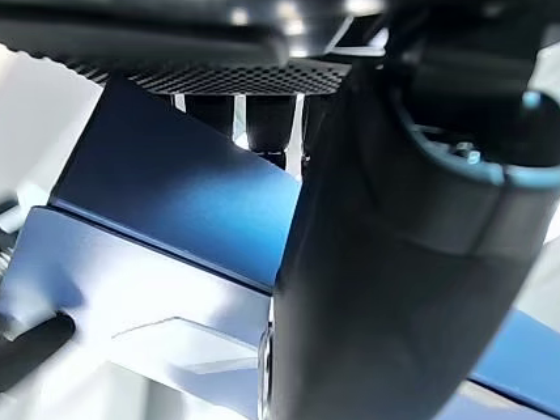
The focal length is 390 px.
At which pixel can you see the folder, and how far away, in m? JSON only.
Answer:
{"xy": [189, 198], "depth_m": 0.088}

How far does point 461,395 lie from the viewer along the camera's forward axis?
156mm

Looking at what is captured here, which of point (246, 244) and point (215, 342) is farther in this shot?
point (215, 342)

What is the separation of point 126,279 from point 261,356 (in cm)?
3.8

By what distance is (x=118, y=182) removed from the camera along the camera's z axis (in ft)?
0.26

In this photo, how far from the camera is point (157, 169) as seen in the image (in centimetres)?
8.6

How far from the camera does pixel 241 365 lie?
12.2 centimetres

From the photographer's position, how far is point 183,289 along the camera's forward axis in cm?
9.1

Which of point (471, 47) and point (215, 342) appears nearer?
point (471, 47)

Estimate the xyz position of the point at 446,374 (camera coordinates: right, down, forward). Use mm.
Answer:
(25, 25, 63)

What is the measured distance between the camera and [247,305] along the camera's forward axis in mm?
93

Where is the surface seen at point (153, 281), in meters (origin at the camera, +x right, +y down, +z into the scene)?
(-0.030, 0.017, 0.090)

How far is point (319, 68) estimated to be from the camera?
83 mm

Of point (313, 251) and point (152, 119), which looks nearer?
point (313, 251)

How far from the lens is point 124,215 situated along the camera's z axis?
7.9 centimetres

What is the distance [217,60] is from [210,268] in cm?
4.4

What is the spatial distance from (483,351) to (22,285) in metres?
0.11
